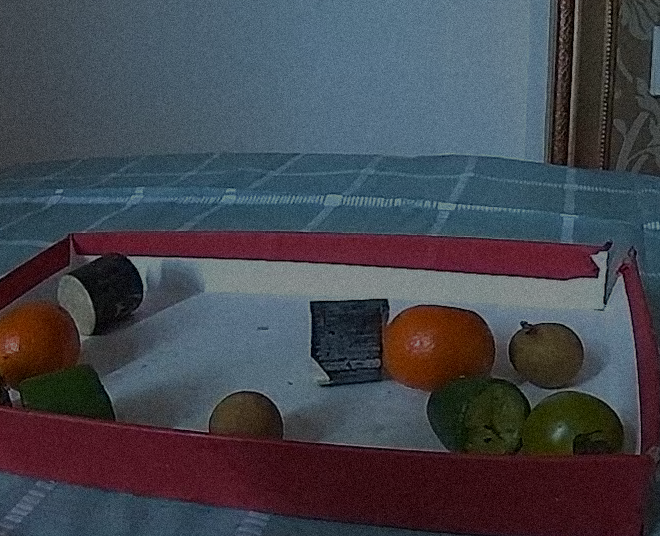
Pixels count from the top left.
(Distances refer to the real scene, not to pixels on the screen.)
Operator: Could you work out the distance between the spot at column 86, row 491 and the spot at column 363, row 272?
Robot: 19.5 cm
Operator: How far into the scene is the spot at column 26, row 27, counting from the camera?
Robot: 96.3 cm
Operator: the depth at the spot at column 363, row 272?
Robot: 40.2 cm
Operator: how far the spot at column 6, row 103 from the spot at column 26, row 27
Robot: 11.1 cm
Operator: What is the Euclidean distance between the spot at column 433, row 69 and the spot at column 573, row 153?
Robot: 21.5 cm
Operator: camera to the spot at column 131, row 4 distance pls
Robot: 95.0 cm
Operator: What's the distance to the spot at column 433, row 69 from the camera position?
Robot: 96.1 cm
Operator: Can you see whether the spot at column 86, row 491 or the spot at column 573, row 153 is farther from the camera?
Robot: the spot at column 573, row 153
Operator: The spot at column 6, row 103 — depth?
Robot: 100.0 cm
